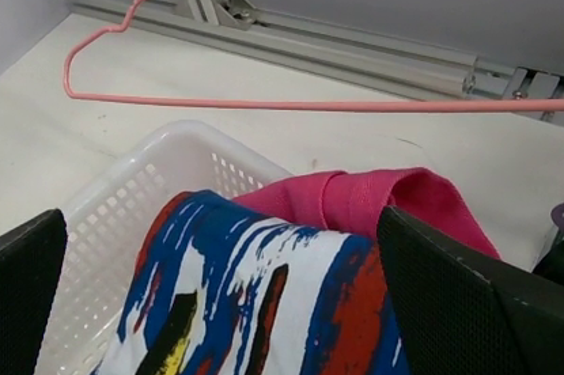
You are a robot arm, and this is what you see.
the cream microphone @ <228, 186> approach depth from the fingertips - not in frame
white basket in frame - yep
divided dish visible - nope
